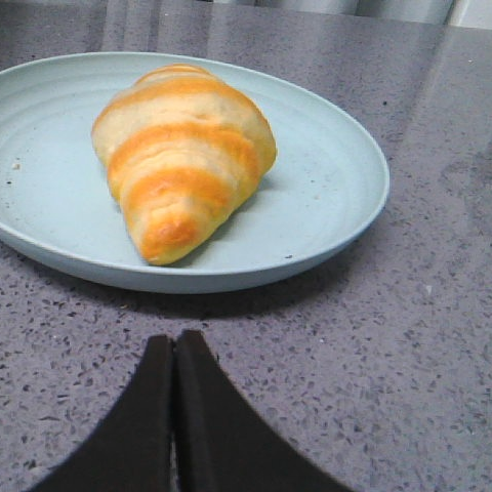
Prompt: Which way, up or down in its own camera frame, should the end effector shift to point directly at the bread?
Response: up

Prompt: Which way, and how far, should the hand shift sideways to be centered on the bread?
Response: right by 0.003 m

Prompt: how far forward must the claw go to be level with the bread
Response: 0.104 m

